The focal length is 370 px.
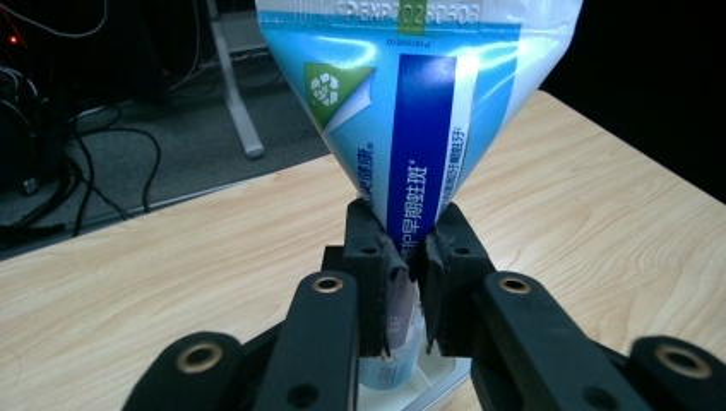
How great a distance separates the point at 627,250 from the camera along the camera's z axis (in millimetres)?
402

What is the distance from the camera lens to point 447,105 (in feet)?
0.25

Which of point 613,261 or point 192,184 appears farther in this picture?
point 192,184

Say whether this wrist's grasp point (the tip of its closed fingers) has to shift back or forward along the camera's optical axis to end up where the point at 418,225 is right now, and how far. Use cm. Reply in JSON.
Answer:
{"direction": "back", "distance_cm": 2.3}

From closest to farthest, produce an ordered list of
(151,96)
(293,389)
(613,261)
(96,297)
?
(293,389) → (96,297) → (613,261) → (151,96)

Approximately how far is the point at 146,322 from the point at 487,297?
13.82 inches

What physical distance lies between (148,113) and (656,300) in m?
1.78

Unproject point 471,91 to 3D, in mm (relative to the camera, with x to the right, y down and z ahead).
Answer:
(22, -23, 76)

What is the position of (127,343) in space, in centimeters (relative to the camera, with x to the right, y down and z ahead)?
(-20.4, 11.9, 31.9)

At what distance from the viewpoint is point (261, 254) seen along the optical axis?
1.258 feet

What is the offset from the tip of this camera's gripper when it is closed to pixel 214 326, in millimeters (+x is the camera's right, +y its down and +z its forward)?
(-143, 100, 218)

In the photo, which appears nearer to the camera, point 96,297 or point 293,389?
point 293,389

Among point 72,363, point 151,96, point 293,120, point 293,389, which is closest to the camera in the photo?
point 293,389

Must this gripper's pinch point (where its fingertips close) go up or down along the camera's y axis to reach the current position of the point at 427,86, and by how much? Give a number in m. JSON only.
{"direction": "up", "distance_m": 0.032}

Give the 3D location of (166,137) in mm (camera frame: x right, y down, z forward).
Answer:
(-783, -272, 1476)

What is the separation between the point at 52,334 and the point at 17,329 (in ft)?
0.10

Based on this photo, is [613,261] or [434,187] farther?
[613,261]

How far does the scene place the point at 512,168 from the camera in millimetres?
483

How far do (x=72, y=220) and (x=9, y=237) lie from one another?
0.15 metres

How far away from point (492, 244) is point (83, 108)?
5.917 ft

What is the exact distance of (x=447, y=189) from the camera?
0.282 ft

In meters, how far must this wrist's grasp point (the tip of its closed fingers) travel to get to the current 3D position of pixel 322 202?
0.33

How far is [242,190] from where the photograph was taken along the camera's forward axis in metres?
0.44

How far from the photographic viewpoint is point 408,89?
2.99 inches

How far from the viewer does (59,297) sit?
344 mm

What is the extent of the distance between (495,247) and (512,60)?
13.87 inches

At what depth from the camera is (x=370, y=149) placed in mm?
82
